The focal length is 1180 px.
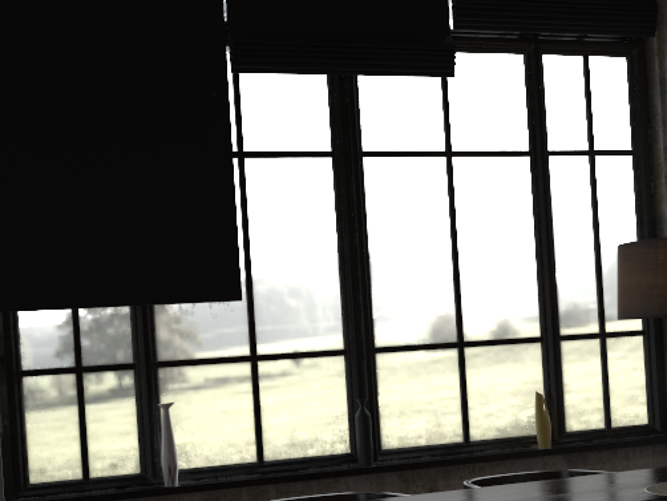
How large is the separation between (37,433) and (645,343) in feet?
11.5

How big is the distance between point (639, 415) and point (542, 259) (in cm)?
109

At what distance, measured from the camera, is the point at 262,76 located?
6133mm

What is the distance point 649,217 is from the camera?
6929 millimetres

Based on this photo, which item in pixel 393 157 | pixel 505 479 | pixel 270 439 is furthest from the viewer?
pixel 393 157

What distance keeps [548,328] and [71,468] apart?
2748mm

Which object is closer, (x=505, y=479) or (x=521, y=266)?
(x=505, y=479)

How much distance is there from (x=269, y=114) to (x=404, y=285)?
115 cm

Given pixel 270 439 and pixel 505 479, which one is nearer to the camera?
pixel 505 479

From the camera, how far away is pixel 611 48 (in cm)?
695

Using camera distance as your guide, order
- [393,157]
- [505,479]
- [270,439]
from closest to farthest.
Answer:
[505,479], [270,439], [393,157]

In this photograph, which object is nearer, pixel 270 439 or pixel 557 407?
pixel 270 439

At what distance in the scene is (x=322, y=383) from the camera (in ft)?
20.0

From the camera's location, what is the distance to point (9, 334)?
547cm

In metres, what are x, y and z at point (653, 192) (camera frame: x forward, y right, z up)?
(6.98, 1.84, 0.33)

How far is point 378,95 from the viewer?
6.38 meters

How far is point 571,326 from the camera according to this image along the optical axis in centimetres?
671

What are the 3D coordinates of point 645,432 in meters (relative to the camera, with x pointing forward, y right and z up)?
(6.79, 1.78, -1.05)

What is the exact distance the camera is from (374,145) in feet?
20.8

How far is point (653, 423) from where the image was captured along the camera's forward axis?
6.84 metres

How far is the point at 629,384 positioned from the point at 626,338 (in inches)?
10.5

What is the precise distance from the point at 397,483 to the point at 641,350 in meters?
1.75

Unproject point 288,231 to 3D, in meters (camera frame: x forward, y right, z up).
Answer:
(6.10, -0.23, 0.09)
